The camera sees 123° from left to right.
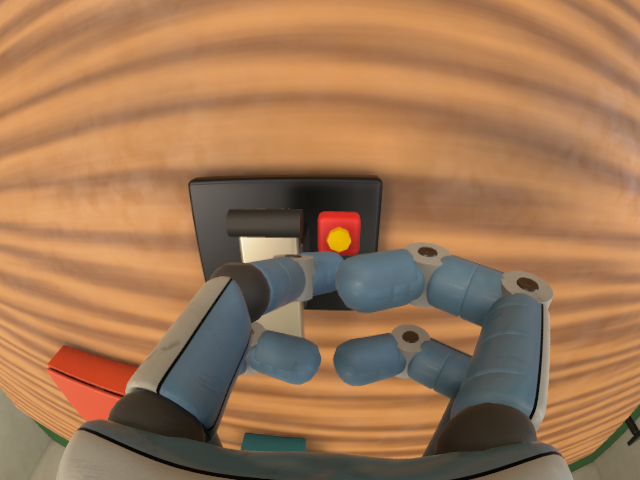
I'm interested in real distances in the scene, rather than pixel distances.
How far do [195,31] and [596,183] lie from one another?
0.36 metres

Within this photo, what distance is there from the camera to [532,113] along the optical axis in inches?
6.86

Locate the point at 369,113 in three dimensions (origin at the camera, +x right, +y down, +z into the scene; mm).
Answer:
(34, -86, 187)

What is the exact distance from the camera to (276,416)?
13.20 inches

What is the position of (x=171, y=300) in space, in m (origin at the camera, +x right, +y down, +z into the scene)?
(-0.146, 0.059, 0.263)

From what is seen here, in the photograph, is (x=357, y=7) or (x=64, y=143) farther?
(x=64, y=143)

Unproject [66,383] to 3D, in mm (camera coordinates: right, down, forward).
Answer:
(-357, 202, 275)

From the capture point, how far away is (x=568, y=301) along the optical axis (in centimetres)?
24.4

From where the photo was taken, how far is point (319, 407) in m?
0.32

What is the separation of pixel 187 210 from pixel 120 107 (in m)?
0.11

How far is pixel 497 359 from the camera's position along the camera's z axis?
48 millimetres

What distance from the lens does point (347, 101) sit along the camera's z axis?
185 mm

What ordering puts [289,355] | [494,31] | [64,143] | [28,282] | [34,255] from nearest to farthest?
[289,355]
[494,31]
[64,143]
[34,255]
[28,282]

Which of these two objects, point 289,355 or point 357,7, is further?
point 357,7

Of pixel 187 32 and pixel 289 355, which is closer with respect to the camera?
pixel 289 355

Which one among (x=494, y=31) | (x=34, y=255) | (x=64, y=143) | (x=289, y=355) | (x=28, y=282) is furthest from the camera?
(x=28, y=282)

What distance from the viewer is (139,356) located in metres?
0.31

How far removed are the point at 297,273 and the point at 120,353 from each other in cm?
35.7

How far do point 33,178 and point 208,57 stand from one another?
0.817 feet

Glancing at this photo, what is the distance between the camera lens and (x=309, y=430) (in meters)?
0.35

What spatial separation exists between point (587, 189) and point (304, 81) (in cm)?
26.5

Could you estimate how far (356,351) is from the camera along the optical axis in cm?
10.1

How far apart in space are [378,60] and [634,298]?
45.3 centimetres
